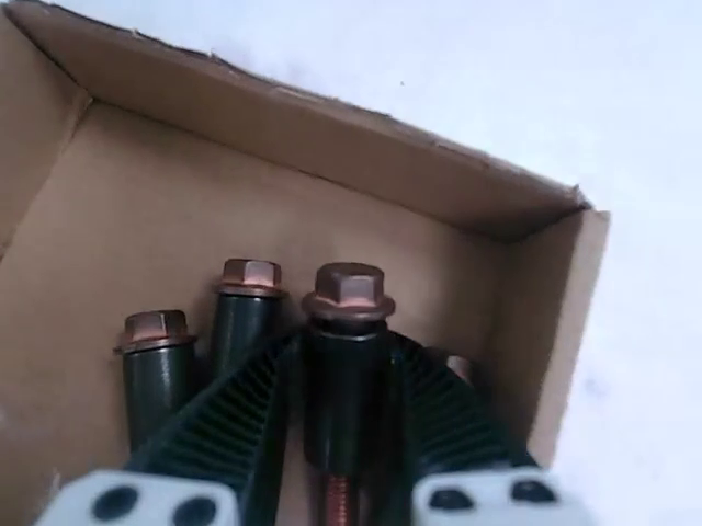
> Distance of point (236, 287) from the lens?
130 millimeters
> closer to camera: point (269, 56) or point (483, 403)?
point (483, 403)
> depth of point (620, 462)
142 millimeters
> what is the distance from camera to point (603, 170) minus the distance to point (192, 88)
32 millimeters
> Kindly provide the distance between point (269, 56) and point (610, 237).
122 millimeters
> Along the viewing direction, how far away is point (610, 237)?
153 millimeters
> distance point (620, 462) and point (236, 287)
119 millimeters
